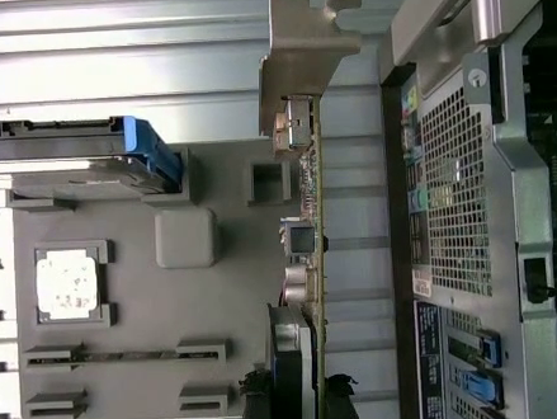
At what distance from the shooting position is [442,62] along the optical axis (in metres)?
0.316

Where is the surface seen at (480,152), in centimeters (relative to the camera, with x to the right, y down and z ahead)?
(10.1, -2.8, 25.4)

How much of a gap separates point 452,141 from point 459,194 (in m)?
0.031

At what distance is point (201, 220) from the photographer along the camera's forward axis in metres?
0.240

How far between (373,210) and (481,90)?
6.36 inches

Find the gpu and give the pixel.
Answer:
[308,224]

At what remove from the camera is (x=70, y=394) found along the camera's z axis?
36.1cm

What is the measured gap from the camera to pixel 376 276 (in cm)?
38.8

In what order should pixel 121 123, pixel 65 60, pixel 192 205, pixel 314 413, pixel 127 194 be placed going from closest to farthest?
pixel 314 413 → pixel 121 123 → pixel 127 194 → pixel 192 205 → pixel 65 60

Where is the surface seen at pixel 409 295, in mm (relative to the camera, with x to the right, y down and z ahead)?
(97, 64, 369)

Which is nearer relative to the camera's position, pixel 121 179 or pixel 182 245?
pixel 182 245

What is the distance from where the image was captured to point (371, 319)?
1.264 feet

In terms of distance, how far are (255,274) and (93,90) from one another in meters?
0.191

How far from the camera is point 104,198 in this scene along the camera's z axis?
36.4 centimetres

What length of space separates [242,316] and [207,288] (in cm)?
3.4

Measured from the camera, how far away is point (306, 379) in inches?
5.58

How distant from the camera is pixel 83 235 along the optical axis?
0.374 metres

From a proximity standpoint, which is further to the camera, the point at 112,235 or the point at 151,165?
the point at 112,235
